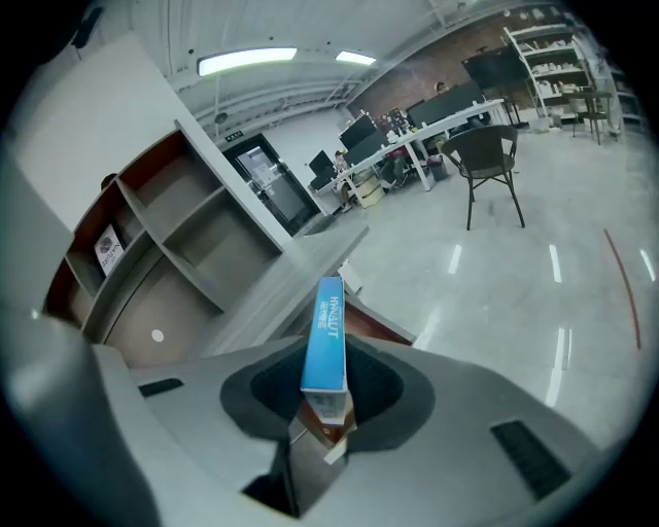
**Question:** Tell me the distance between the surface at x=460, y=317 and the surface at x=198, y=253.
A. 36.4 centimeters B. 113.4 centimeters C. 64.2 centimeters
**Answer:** B

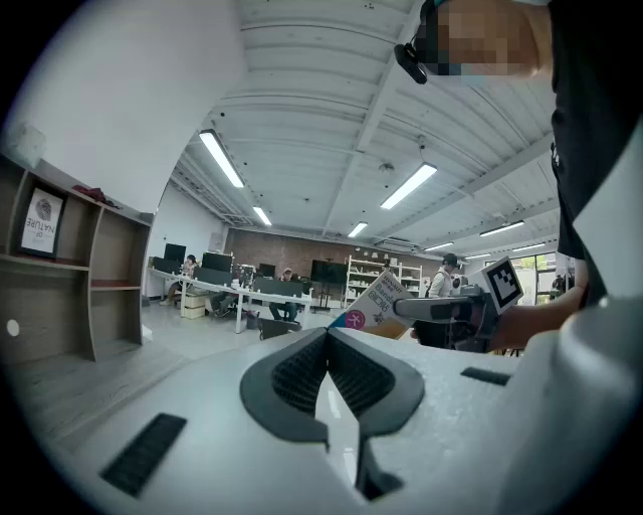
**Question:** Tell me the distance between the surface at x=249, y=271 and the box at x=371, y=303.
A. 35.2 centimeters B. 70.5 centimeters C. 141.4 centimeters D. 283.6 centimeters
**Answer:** D

